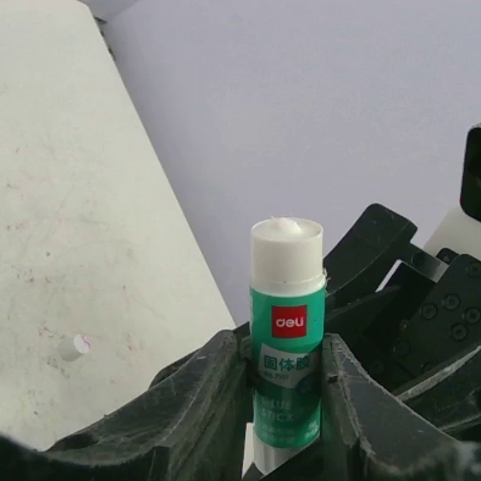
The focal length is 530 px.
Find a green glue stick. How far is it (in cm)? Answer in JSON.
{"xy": [288, 277], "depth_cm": 12.5}
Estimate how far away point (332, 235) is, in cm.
83.7
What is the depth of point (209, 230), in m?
0.876
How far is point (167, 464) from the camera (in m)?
0.067
